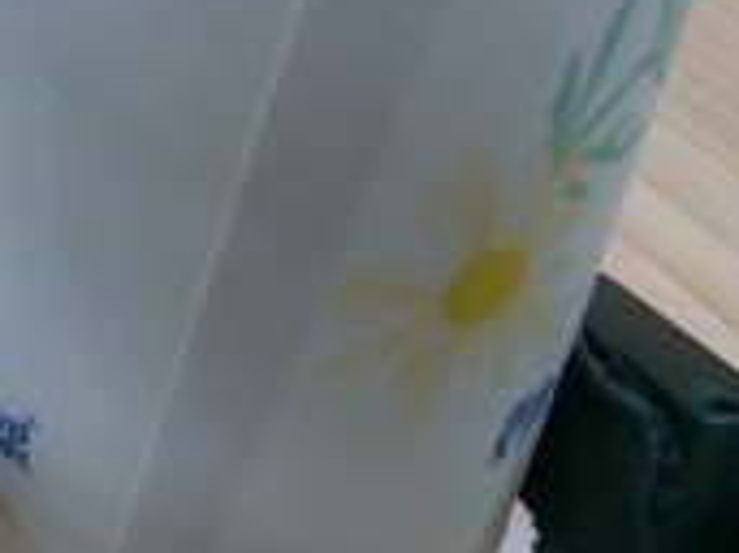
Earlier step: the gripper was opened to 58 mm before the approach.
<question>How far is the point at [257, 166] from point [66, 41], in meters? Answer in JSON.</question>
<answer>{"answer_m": 0.011}</answer>
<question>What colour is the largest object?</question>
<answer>greyish white</answer>
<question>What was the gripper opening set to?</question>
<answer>58 mm</answer>
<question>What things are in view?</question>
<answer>flower-printed packaging, dark object</answer>
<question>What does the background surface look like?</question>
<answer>light wood grain</answer>
